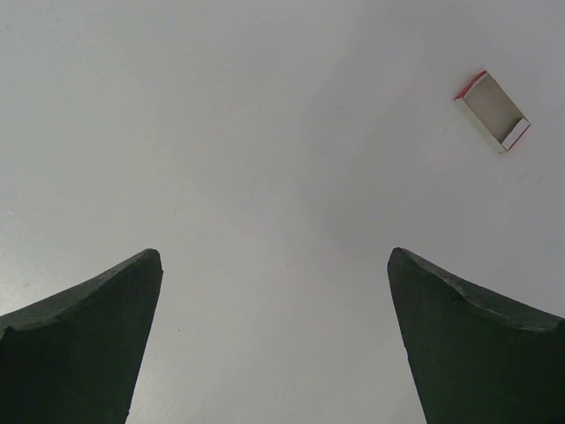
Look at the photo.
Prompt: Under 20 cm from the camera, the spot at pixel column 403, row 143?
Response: no

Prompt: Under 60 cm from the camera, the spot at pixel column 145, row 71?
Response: yes

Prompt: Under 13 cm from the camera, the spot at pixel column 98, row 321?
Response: yes

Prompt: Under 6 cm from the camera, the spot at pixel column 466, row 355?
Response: no

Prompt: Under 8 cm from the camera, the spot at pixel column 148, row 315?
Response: no

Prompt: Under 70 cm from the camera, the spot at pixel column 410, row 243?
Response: yes

